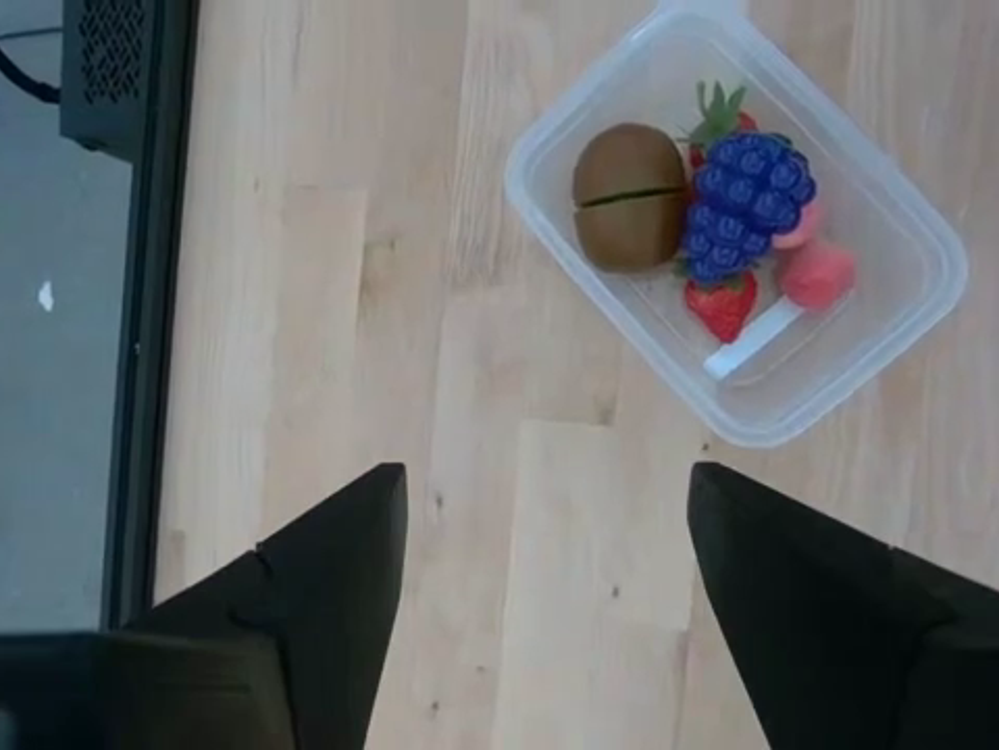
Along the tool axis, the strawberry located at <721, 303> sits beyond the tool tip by 7.7 inches.
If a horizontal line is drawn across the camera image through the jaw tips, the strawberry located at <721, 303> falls above it.
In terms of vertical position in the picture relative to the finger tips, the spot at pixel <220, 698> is further down.
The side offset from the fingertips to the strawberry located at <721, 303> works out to 3.6 inches to the right.
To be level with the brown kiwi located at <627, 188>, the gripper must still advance 8.1 inches.
